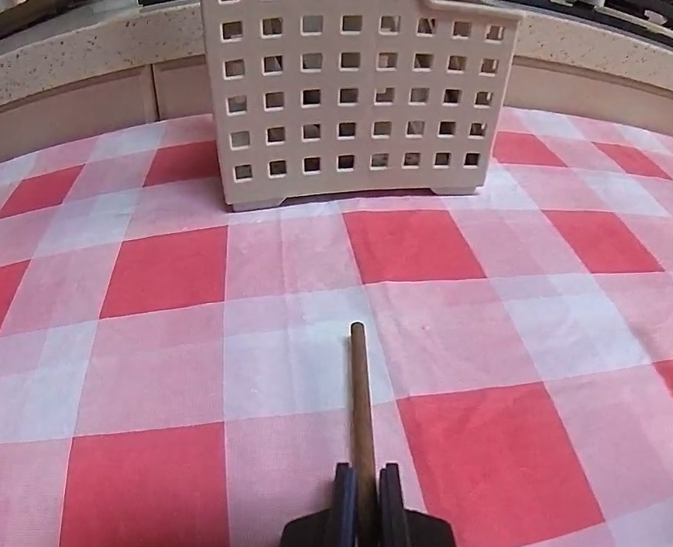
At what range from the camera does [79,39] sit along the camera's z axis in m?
0.281

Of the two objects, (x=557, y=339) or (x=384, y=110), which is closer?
(x=557, y=339)

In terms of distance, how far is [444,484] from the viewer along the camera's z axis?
0.129 metres

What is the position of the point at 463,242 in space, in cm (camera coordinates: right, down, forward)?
(6.1, -1.6, 22.6)

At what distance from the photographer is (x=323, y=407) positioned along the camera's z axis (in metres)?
0.151

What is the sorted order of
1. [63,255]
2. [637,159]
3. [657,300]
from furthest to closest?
[637,159]
[63,255]
[657,300]

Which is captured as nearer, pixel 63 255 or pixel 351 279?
pixel 351 279

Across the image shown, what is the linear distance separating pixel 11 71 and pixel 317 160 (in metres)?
0.262

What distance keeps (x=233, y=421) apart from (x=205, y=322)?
0.159 feet

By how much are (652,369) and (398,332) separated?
0.109 meters

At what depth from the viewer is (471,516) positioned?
120 mm

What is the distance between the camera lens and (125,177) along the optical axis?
286mm

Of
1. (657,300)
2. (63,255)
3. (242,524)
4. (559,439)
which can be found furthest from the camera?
(63,255)

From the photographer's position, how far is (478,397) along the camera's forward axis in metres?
0.154

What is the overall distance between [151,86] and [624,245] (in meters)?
0.346

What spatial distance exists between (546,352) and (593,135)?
292mm

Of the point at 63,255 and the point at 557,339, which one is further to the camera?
the point at 63,255

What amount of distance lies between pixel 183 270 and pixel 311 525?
0.147 metres

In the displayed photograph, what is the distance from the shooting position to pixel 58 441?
0.139 metres

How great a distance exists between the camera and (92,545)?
0.363 feet

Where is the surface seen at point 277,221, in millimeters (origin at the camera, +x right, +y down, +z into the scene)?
(-29, -26, 237)

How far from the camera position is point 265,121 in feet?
0.709

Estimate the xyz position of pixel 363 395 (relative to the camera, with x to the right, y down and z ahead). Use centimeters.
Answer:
(0.9, 3.9, 15.1)
